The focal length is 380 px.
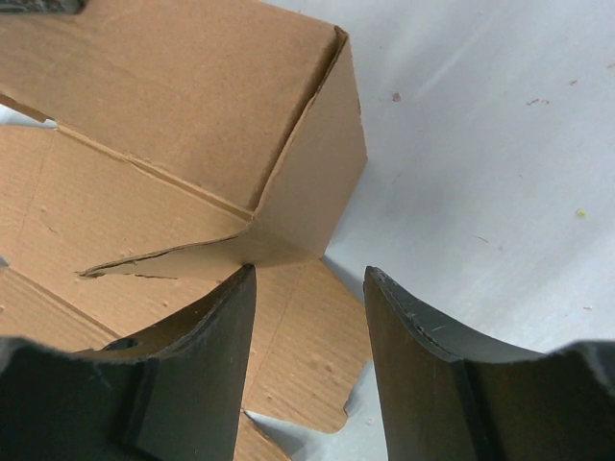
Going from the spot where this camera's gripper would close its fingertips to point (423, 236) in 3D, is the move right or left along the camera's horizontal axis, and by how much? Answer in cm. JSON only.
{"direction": "right", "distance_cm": 5.2}

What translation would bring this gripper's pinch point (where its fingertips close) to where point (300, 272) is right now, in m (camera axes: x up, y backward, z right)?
(-0.002, -0.034, -0.004)

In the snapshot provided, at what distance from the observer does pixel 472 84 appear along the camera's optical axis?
0.552ft

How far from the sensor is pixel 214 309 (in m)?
0.097

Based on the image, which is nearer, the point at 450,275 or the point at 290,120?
the point at 290,120

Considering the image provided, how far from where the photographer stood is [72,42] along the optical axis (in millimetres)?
107

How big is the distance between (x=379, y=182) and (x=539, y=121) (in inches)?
2.88

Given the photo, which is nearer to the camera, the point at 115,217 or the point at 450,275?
the point at 450,275

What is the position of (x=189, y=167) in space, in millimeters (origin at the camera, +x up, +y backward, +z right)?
(17, -97, -32)

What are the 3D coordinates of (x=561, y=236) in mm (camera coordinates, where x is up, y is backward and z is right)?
(-1, -158, 106)

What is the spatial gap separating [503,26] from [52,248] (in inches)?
10.45

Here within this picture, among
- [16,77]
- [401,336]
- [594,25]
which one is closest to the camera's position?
[401,336]

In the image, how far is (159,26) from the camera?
4.01 inches

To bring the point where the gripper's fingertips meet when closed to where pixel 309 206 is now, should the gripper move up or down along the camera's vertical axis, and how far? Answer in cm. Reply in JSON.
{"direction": "up", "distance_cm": 2.6}

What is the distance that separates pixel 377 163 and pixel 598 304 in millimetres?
111

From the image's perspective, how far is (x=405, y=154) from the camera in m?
0.175

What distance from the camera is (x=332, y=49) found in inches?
3.64

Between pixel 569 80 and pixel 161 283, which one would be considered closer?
pixel 569 80

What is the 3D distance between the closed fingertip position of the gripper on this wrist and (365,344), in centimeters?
5.0

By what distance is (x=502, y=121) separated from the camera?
0.541 feet

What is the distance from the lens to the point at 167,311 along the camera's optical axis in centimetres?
20.2

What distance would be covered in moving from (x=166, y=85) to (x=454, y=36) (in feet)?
0.444

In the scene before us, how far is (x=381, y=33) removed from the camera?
0.179m

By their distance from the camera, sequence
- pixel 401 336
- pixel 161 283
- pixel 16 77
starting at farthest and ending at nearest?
pixel 161 283
pixel 16 77
pixel 401 336

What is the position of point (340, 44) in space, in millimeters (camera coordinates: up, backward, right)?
(47, -93, 7)

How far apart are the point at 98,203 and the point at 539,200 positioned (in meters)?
0.227

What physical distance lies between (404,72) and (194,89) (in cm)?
11.4
